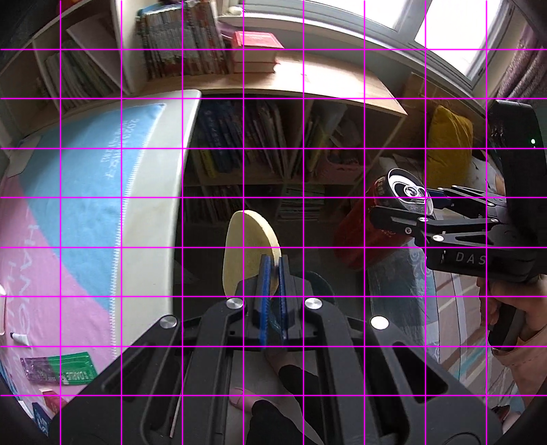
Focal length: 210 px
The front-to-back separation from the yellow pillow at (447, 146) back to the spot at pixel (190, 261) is 35.5 cm.
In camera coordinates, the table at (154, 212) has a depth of 23.0 cm.
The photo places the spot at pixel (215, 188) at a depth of 78.3 cm.
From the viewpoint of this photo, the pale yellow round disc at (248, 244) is 14.2 cm away.
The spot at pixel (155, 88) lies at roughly 35.5 cm from the camera.
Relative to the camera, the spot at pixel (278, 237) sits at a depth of 106.2 cm.
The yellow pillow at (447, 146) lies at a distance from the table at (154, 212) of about 94.7 cm.
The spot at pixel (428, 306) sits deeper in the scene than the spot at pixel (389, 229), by 39.2 cm.
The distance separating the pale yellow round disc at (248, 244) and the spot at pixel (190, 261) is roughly 89.8 cm.
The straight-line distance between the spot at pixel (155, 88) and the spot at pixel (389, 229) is 51.5 cm.
